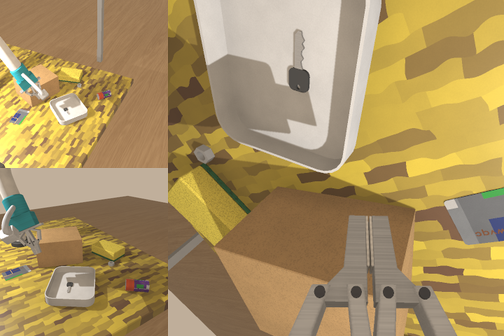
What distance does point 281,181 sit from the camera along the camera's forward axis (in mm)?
279

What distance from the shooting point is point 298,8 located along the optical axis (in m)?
0.171

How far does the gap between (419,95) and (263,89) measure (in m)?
0.137

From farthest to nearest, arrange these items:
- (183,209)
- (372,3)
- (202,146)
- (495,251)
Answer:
(183,209) > (202,146) > (495,251) > (372,3)

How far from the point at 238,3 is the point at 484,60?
184 mm

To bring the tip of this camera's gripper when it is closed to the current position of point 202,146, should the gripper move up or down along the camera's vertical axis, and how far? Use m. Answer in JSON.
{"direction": "up", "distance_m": 0.055}

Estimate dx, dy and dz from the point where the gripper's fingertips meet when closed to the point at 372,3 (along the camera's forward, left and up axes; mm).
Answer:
(9, -4, 124)

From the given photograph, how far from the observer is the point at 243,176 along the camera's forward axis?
304 mm

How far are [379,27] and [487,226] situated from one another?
0.182 m

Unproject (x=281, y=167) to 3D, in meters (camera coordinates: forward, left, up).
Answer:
(0.267, 0.060, 0.001)

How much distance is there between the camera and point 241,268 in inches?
8.44

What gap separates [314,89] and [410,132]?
8.6 cm

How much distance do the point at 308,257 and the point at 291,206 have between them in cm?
7.0

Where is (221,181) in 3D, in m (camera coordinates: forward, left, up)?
(0.326, 0.152, -0.018)

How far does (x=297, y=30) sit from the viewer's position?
0.590 ft

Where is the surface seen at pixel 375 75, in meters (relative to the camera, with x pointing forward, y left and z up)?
(0.175, -0.029, 0.068)

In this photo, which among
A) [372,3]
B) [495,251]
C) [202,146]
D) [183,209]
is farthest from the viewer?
[183,209]

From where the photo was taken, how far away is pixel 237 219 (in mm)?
321

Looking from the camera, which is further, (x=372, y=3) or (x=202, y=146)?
(x=202, y=146)

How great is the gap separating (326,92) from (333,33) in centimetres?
4.3

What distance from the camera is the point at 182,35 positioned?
0.758 ft

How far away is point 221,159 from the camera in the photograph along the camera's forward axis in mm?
305

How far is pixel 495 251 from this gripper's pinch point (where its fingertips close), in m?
0.160

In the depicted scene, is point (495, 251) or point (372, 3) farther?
point (495, 251)

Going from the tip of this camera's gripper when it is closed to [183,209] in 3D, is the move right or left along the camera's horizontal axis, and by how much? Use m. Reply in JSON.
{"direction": "left", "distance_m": 0.221}

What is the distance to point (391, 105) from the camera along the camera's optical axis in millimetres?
181
